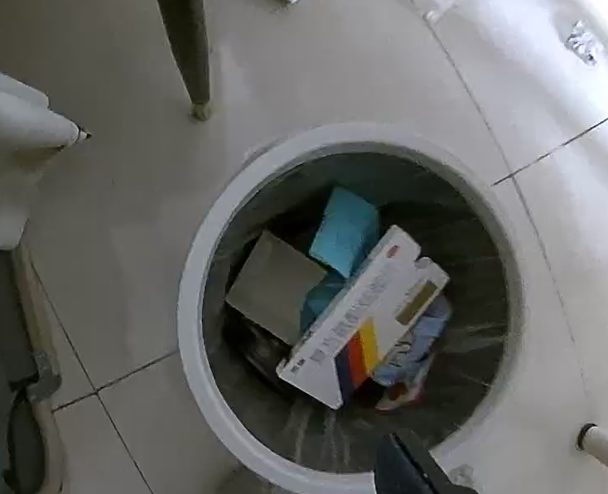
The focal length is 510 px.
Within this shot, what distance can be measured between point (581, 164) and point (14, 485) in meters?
0.820

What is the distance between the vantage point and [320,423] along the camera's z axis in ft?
1.278

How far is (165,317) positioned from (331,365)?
9.51 inches

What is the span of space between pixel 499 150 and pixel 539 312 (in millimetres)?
215

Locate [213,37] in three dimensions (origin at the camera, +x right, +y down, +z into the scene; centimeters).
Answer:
(-9.9, -25.5, 57.9)

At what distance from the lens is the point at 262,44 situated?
1.928ft

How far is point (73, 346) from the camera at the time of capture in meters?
0.535

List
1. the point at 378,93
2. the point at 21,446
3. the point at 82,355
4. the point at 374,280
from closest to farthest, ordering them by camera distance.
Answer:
the point at 374,280 → the point at 21,446 → the point at 82,355 → the point at 378,93

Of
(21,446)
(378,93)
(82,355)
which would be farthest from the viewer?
(378,93)

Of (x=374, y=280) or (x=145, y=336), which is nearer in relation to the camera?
(x=374, y=280)

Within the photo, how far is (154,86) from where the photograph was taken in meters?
0.564

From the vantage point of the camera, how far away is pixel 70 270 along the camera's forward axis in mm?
539

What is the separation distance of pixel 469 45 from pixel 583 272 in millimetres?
341

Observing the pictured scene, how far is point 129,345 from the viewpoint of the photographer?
546mm

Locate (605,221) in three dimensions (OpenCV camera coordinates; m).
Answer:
(0.452, -0.045, 0.660)

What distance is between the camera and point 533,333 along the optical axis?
630 mm

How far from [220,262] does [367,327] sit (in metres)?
0.126

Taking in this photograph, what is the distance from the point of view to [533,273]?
63.3 cm

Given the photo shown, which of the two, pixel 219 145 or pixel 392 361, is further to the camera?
pixel 219 145

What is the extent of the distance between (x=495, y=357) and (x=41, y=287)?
1.577 feet

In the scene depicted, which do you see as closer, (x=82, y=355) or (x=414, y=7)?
(x=82, y=355)

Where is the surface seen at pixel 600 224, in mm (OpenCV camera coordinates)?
(439, -41, 657)

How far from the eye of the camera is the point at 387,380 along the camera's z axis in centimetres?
41.5
